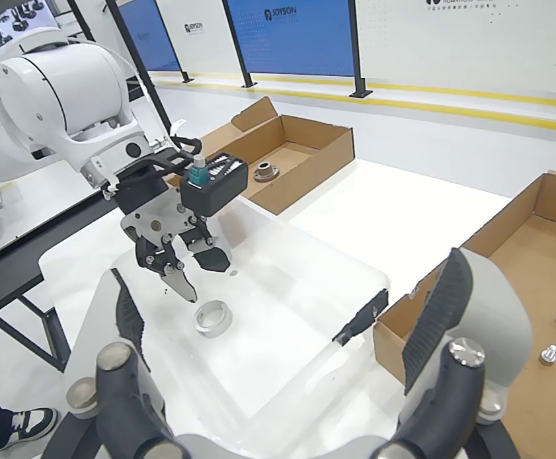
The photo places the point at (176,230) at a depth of 0.37 m.
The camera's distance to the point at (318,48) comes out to 2.59 m.
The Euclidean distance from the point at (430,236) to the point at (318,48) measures 2.59 m.
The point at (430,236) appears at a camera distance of 0.45 m.
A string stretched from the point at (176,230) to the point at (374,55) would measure 2.38 m.
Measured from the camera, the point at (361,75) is 2.39 m away.
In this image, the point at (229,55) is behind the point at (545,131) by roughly 1.88 m.
